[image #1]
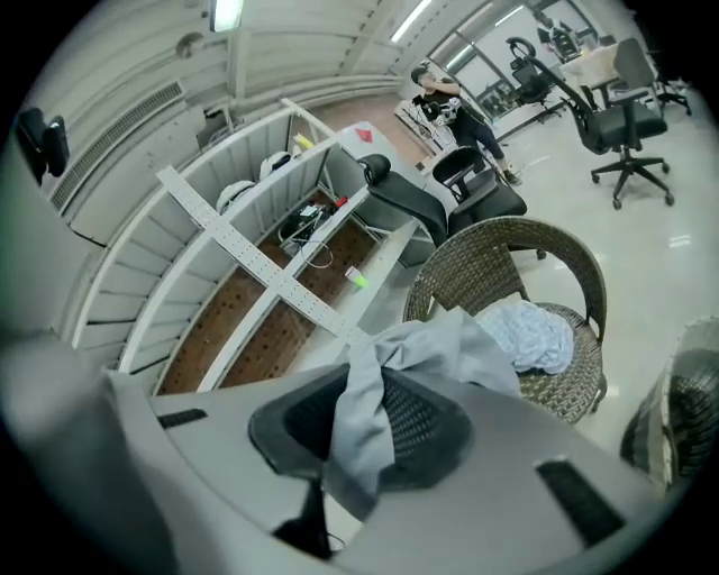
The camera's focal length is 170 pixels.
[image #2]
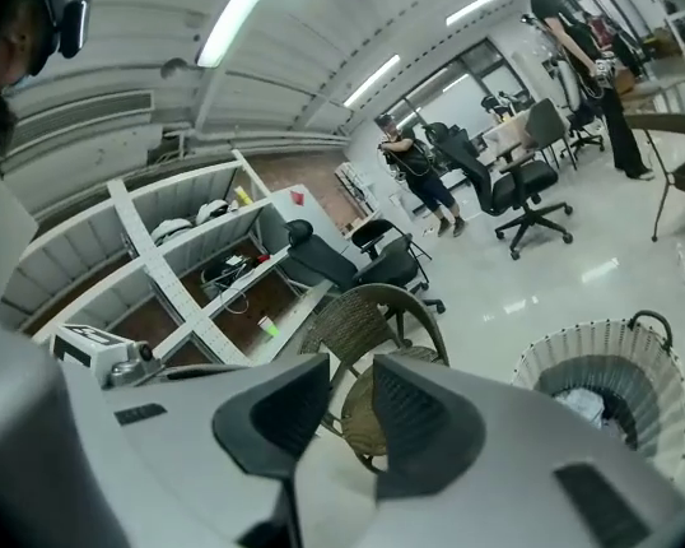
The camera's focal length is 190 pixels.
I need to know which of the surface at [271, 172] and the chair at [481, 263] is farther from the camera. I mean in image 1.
the surface at [271, 172]
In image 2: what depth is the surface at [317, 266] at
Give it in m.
1.23 meters
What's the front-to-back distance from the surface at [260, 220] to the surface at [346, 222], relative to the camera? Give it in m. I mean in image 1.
0.65 meters
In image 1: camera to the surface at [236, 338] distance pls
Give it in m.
0.62 meters
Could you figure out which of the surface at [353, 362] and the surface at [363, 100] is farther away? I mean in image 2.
the surface at [363, 100]
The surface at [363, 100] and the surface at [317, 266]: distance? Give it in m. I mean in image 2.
4.40 meters
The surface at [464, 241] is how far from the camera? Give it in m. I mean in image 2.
1.80 meters
